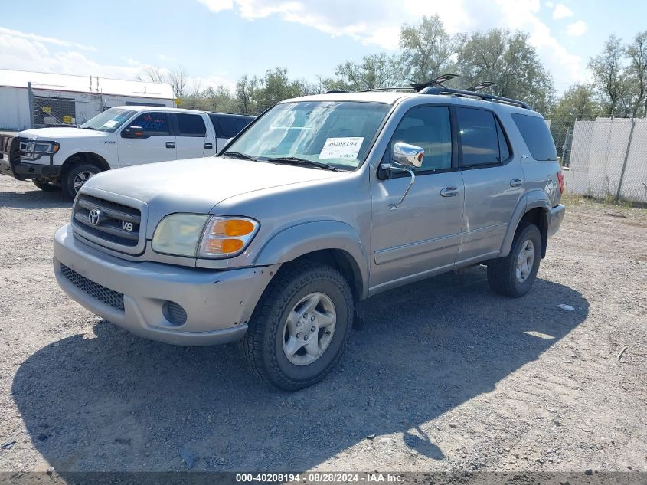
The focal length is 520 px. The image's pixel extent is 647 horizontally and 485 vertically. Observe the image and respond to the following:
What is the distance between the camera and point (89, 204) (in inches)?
139

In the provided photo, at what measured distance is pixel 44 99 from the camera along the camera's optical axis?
801 inches

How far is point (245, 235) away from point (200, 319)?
1.74 ft

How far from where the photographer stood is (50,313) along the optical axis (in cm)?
446

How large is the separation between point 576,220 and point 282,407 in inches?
389

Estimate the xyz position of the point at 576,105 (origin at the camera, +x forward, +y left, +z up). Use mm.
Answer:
(46594, -22586, 12214)

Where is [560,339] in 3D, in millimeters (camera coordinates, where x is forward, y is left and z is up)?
(4621, -2091, -859)

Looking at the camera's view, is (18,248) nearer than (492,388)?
No

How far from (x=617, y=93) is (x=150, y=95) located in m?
38.5

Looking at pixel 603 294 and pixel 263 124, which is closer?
pixel 263 124

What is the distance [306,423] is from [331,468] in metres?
0.42

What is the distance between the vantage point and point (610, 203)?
13.9m

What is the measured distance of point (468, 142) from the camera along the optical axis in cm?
469

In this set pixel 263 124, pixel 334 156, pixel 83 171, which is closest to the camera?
pixel 334 156

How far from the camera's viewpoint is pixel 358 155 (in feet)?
12.4

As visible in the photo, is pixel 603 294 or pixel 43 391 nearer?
pixel 43 391

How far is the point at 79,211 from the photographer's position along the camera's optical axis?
365 centimetres

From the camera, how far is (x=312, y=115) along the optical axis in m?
4.33

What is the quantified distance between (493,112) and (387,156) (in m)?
1.91

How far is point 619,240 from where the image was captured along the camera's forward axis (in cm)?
921

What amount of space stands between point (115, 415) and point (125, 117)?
8746 millimetres

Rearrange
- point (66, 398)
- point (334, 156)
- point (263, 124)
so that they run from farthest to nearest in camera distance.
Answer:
point (263, 124)
point (334, 156)
point (66, 398)

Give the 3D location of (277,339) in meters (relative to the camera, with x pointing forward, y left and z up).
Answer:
(3.20, 0.28, -0.60)
